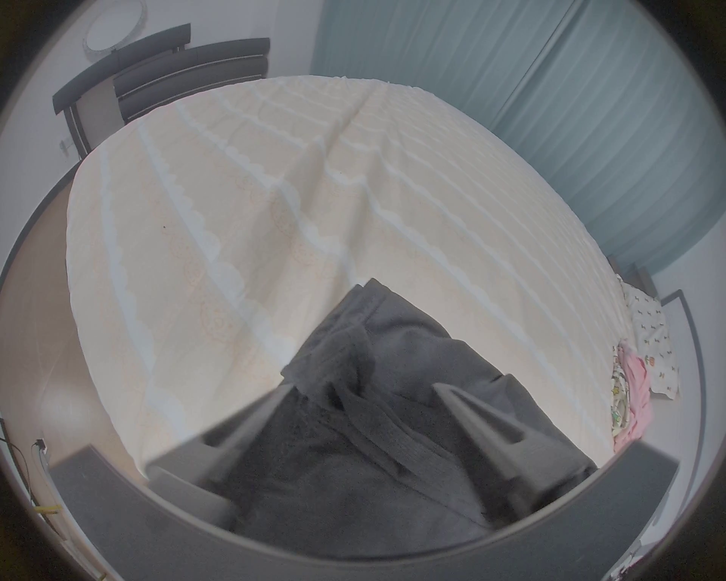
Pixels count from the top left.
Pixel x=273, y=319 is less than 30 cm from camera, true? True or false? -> True.
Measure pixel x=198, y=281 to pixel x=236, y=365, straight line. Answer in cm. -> Just about 6.5 cm.
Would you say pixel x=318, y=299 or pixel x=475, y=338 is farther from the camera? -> I think pixel x=475, y=338.
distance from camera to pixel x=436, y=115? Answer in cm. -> Estimated at 48.0 cm.
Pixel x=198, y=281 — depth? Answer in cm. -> Close to 11.1 cm.
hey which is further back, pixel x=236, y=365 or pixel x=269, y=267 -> Pixel x=269, y=267 sits farther back.
